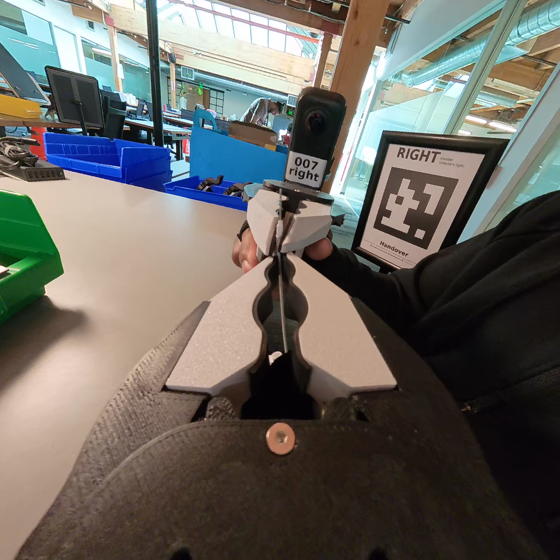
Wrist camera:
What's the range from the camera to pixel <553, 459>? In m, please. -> It's about 0.164 m away.
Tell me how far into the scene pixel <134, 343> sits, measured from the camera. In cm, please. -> Roughly 22.4 cm.
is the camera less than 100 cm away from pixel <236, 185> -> Yes
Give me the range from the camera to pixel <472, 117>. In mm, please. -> Around 3169 mm.
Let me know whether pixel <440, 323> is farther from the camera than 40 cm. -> No
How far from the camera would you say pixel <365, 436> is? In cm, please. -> Roughly 5.0 cm from the viewpoint.
